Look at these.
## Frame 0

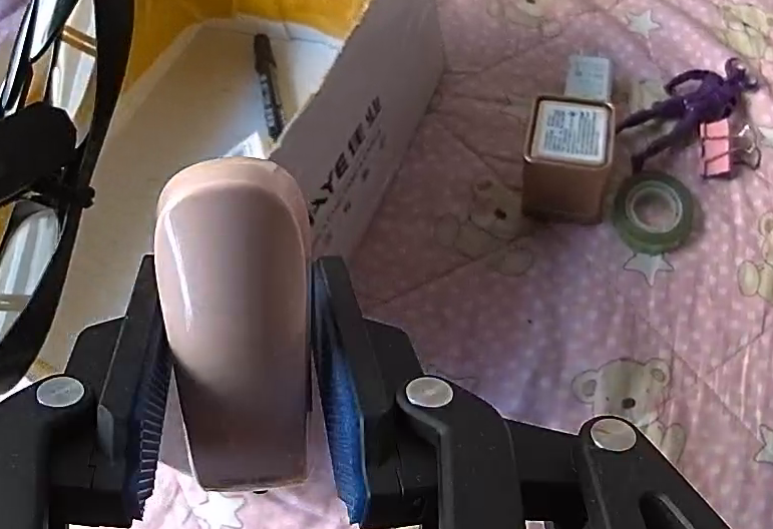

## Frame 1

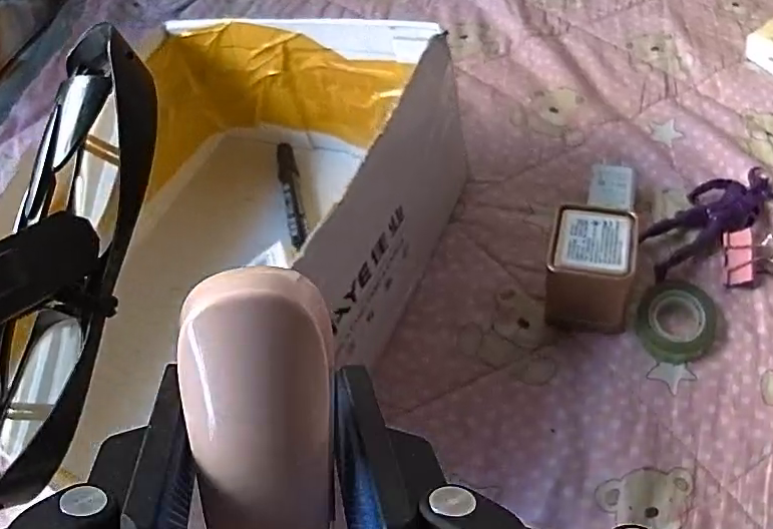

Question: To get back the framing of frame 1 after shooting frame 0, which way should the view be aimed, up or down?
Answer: Up

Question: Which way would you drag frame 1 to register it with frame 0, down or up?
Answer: Up

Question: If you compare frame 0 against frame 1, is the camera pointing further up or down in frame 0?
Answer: Down

